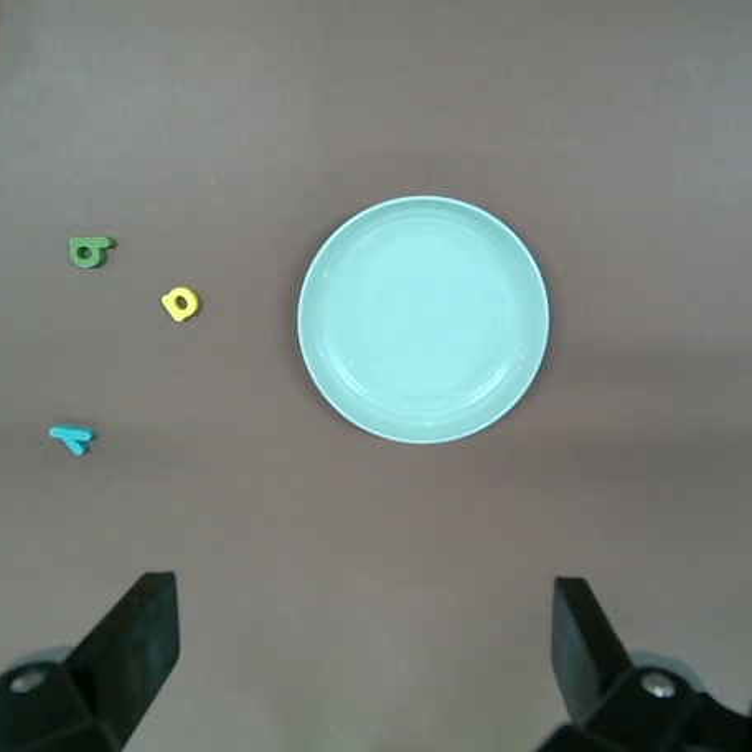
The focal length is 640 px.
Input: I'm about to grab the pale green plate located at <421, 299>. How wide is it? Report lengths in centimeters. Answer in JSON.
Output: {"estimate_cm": 19.7}
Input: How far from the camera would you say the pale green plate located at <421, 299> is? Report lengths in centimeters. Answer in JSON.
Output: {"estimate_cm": 52.1}
